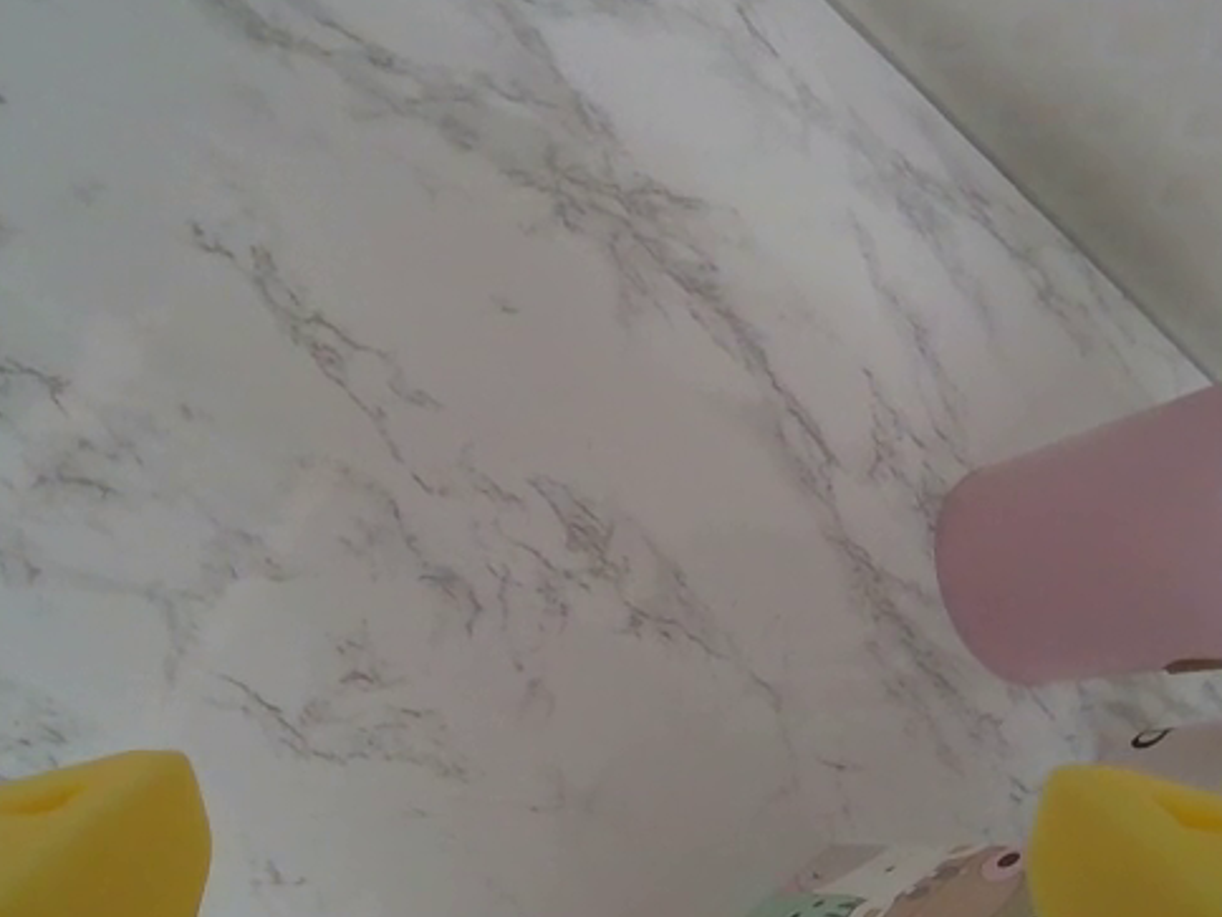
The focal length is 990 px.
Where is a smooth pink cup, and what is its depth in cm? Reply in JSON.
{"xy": [1150, 544], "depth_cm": 36.4}
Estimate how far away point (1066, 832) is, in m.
0.089
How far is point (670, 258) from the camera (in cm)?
41.5
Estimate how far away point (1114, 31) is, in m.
0.495
